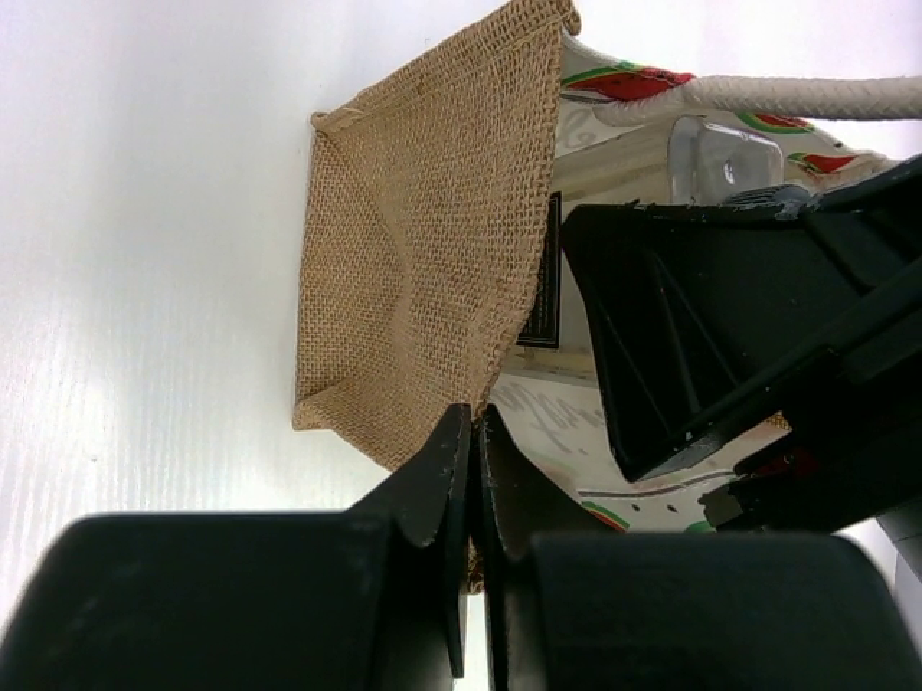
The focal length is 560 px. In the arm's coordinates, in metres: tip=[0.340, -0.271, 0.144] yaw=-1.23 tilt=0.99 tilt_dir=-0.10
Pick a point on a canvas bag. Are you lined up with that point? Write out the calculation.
Canvas bag: at (418, 259)
Going straight down, the gripper lands at: (403, 403)
Gap right in the image ~ 0.003 m
Gap up in the image ~ 0.047 m
Image right, in the arm's axes = (cos(yaw), sin(yaw)) = (cos(-1.23), sin(-1.23)) = (0.334, -0.942)
Image up, in the arm's axes = (-sin(yaw), cos(yaw)) = (0.942, 0.334)
Move = gap right * image right + gap up * image up = 0.003 * (0.334, -0.942) + 0.047 * (0.942, 0.334) = (0.045, 0.013) m
Target = tip + move = (0.340, -0.271) + (0.045, 0.013) = (0.385, -0.258) m
Distance to move = sqrt(0.045**2 + 0.013**2) = 0.047 m
Lined up (within 0.02 m)? 0.047 >= 0.02, so no
